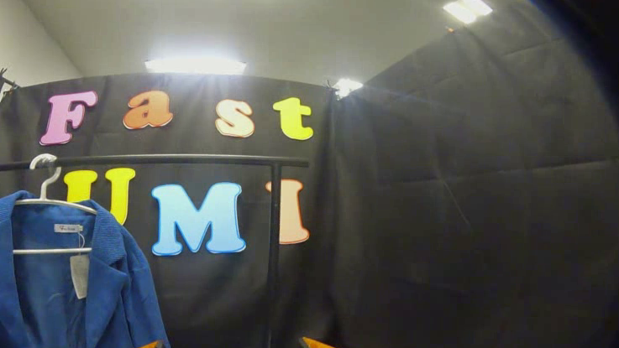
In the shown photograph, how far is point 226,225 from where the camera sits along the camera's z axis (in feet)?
3.079

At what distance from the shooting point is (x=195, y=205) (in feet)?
3.046

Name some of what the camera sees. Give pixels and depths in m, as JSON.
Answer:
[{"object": "jacket", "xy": [44, 301], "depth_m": 0.219}]

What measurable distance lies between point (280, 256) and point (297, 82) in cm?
96.9

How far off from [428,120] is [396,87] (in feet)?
0.744

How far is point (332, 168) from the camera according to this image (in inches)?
46.49

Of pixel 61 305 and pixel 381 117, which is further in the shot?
pixel 381 117

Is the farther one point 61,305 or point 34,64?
point 34,64

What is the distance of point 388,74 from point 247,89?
0.651 meters

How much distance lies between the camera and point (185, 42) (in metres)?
2.333

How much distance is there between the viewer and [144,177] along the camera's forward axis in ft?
2.951

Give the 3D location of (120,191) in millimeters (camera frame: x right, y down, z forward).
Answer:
(-713, 51, 845)

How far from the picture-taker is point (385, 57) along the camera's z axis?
110.83 inches

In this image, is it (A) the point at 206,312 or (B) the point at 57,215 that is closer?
(B) the point at 57,215

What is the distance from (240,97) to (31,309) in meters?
1.187

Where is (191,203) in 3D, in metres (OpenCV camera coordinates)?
(-0.436, 0.117, 0.923)

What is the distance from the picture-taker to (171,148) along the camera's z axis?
0.985 metres

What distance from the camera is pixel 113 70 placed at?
2401 millimetres
